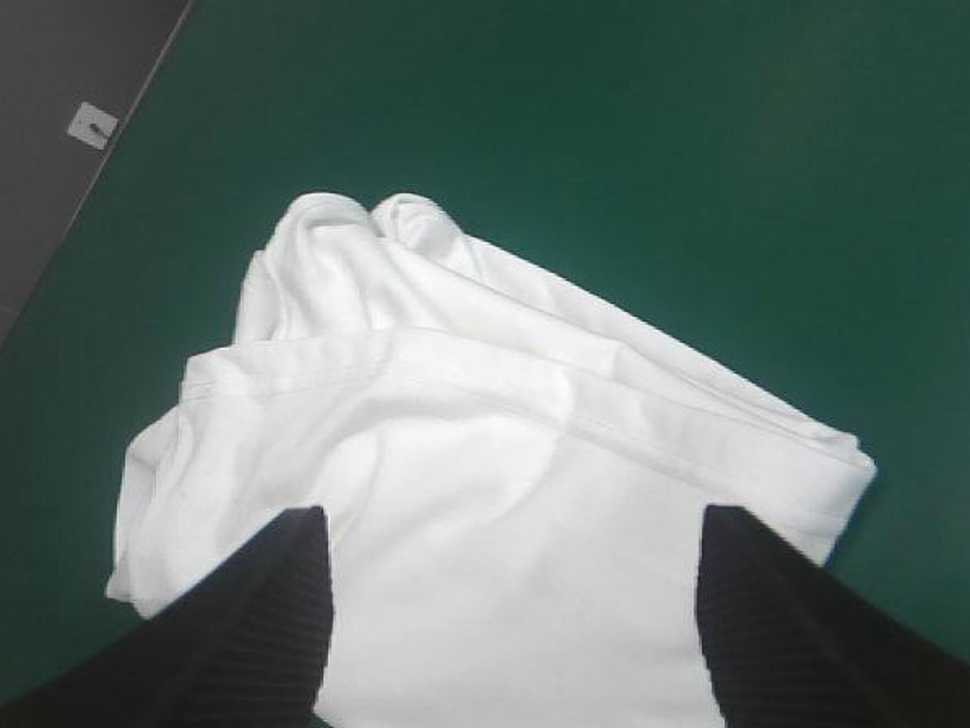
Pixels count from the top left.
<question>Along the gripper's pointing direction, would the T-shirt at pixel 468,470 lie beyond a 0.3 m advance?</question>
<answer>Nope</answer>
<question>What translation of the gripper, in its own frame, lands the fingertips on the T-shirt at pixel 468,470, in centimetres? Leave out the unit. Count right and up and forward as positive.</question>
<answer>(-1.4, -8.1, 17.5)</answer>
